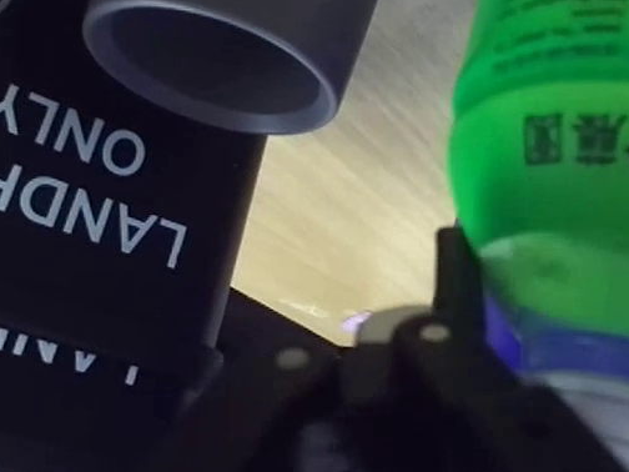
Check which of the surface at x=68, y=150 and the surface at x=342, y=84 is farther from the camera. Answer: the surface at x=68, y=150
Next: the surface at x=185, y=90 or the surface at x=625, y=0, which is closer to the camera? Answer: the surface at x=625, y=0
how far away is the surface at x=126, y=85 from the camera in this shot Answer: about 33.7 cm
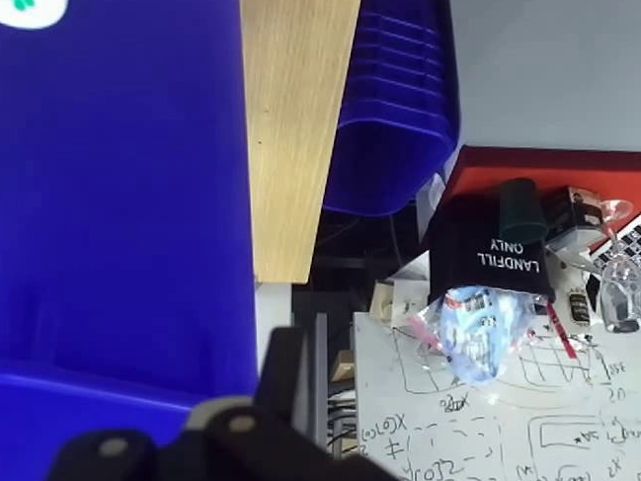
Check which of the surface at x=65, y=217 and the surface at x=288, y=69 is farther from the camera. Answer: the surface at x=288, y=69
Next: the surface at x=596, y=183 or the surface at x=593, y=18, which is closer to the camera? Answer: the surface at x=596, y=183
how far away is the surface at x=609, y=310 from the camera in this shot Answer: about 104.1 cm
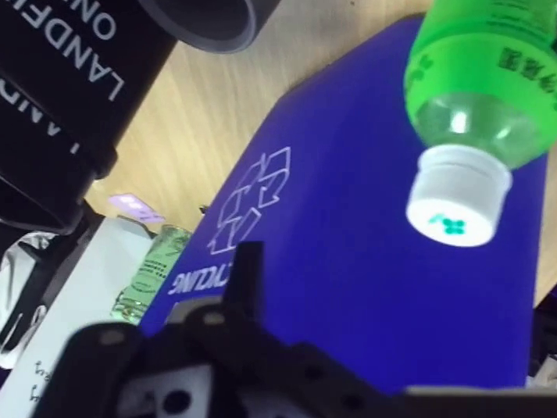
Check which of the surface at x=126, y=276 and the surface at x=298, y=134 is farther from the camera. Answer: the surface at x=126, y=276
Next: the surface at x=116, y=171 or the surface at x=401, y=143, which is closer to the camera? Answer: the surface at x=401, y=143
how far away is the surface at x=84, y=407 from the camera in this shot Answer: about 9.2 cm
